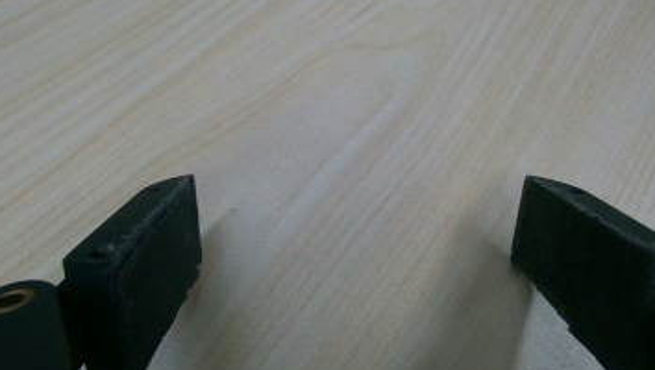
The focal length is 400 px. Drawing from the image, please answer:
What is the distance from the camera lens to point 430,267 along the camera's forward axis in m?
0.102

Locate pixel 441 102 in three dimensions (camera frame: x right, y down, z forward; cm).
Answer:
(3.6, -2.6, 12.5)

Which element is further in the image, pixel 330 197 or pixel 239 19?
pixel 239 19

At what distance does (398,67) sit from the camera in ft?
0.432

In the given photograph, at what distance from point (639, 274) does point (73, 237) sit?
0.122m

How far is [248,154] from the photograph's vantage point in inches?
4.59

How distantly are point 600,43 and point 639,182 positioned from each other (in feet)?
0.179

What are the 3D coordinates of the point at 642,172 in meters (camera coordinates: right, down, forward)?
(0.090, -0.004, 0.115)

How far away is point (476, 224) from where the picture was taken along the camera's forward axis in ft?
0.353

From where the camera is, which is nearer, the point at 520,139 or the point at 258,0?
the point at 520,139

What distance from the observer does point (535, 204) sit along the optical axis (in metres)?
0.084

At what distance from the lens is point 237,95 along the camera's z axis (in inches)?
4.96

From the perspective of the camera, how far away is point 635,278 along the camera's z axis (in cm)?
6.2

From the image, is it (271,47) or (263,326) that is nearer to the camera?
(263,326)

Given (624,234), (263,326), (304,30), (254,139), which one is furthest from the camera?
(304,30)

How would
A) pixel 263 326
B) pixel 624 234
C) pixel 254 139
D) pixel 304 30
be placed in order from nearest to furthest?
pixel 624 234 < pixel 263 326 < pixel 254 139 < pixel 304 30

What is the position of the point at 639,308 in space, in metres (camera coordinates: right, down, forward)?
(0.048, 0.019, 0.062)

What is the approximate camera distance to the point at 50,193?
11.0 cm

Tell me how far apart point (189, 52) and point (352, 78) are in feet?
0.184

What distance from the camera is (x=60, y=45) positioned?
0.445 feet

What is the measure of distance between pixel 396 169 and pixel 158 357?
0.077 meters

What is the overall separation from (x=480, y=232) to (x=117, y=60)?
4.97 inches
